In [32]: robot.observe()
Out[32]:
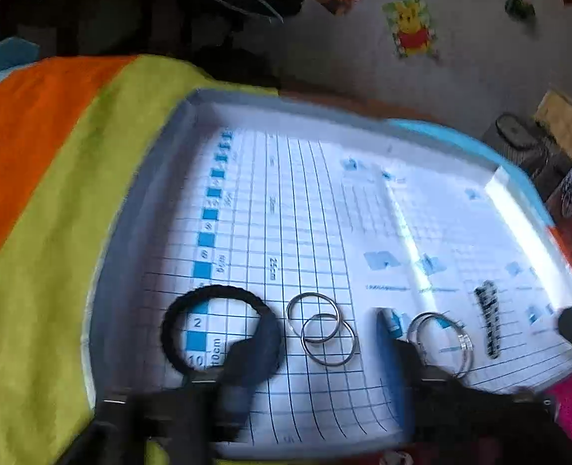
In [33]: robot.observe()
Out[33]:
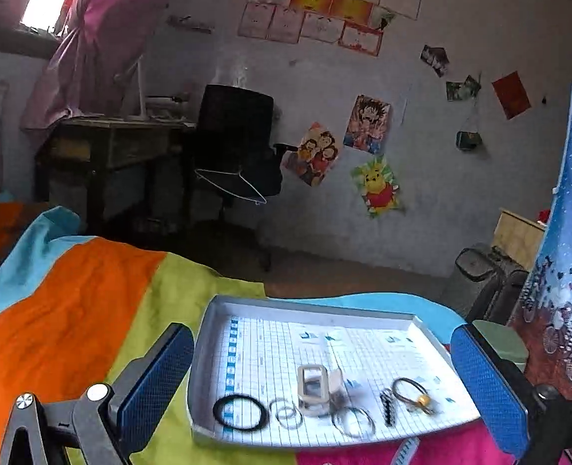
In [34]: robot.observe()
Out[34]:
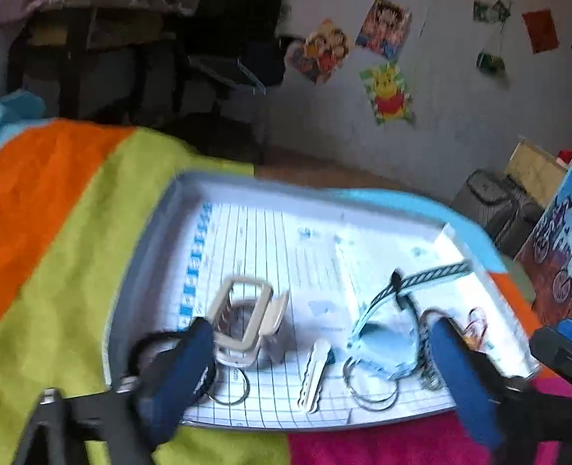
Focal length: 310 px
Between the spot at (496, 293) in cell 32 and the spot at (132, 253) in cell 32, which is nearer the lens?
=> the spot at (132, 253) in cell 32
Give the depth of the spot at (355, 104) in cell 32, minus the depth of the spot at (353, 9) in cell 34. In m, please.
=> -1.033 m
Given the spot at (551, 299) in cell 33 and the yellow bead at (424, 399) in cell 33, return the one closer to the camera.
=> the yellow bead at (424, 399) in cell 33
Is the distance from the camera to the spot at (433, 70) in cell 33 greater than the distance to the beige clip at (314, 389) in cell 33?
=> yes
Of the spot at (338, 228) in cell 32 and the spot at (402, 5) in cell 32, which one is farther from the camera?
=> the spot at (402, 5) in cell 32
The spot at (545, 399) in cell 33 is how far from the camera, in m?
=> 0.051 m
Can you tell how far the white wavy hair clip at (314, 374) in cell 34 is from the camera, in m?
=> 0.198 m
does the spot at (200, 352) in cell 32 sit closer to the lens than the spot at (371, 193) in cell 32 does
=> yes
